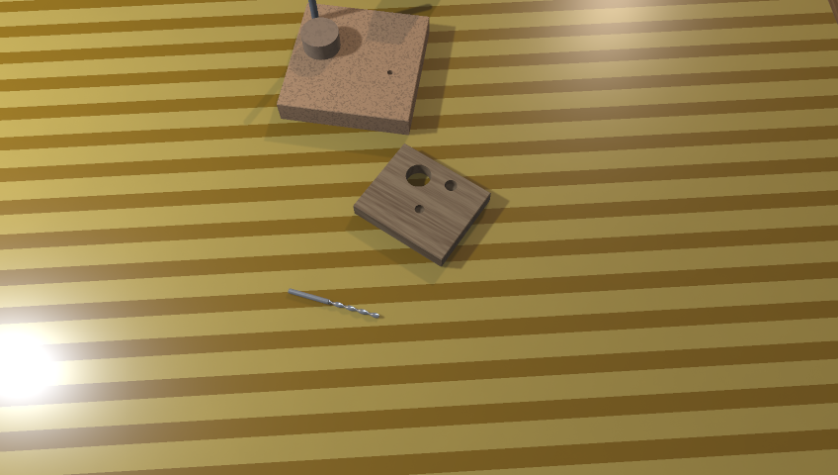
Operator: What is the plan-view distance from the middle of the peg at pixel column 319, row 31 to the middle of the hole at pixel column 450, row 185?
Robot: 15 cm
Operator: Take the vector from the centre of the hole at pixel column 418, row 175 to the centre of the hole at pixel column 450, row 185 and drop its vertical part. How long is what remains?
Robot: 2 cm
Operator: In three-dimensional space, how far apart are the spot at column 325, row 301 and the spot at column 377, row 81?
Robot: 17 cm
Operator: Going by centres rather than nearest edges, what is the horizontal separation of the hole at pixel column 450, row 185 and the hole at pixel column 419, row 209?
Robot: 3 cm
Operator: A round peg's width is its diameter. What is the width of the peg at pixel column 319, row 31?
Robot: 3 cm
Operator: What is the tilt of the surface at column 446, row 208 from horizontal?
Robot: 0°
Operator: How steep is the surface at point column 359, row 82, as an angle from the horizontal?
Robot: 0°
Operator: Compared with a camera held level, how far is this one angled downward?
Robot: 64°
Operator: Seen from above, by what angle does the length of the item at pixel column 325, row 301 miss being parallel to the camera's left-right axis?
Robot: 17°
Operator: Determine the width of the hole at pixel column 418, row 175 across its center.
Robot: 2 cm
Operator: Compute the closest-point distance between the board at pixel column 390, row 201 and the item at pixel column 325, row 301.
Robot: 5 cm
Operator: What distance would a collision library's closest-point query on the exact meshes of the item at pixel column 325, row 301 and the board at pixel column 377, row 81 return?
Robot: 13 cm
